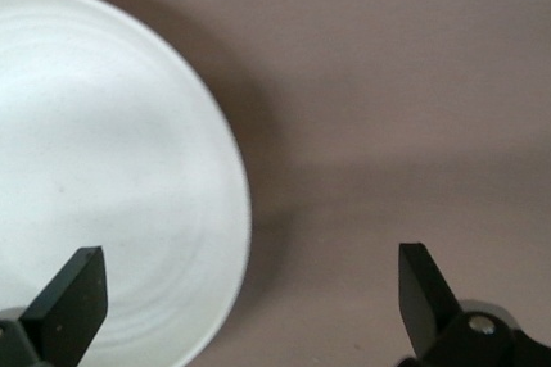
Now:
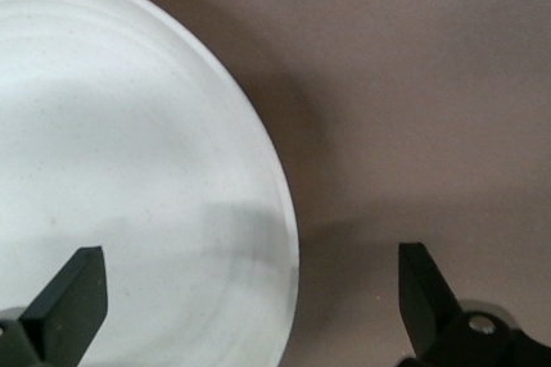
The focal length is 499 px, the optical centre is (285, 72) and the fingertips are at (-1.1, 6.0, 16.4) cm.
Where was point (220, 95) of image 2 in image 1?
[187, 85]
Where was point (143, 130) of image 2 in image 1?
[129, 113]
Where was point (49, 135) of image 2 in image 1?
[54, 120]
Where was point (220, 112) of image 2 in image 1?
[188, 97]
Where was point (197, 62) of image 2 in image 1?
[167, 61]
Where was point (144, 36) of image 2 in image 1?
[126, 40]
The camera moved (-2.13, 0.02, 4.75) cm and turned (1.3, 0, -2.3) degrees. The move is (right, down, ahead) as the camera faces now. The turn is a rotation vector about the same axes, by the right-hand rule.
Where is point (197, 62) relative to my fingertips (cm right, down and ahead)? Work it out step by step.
Same point in image 1: (167, 61)
Lens distortion: small
Without the rotation = (167, 61) rotated by (-1.3, 0, 2.3) degrees = (167, 68)
Disparity in x = 167 − 197 = -30 px
Pixels from centre = 167 − 285 = -118 px
Depth = (focal length × move right − pixels from centre × move ahead) ÷ disparity = (499 × (-2.13) − (-118) × 4.75) ÷ (-30) = (-1062.87 − (-560.5)) ÷ (-30) = -502.37 ÷ (-30) = 16.7 cm
Right of the camera = (x − centre x) × depth ÷ focal length = (197 − 285) × 16.7 ÷ 499 = -2.9 cm
Down from the camera = (y − centre y) × depth ÷ focal length = (62 − 72) × 16.7 ÷ 499 = -0.3 cm
From the fingertips = (right, down, depth) − fingertips = (-2.9, -0.3, 16.7) − (-1.1, 6.0, 16.4) = (-1.8, -6.3, 0.3) cm
Would closing now pinch that exact spot? no
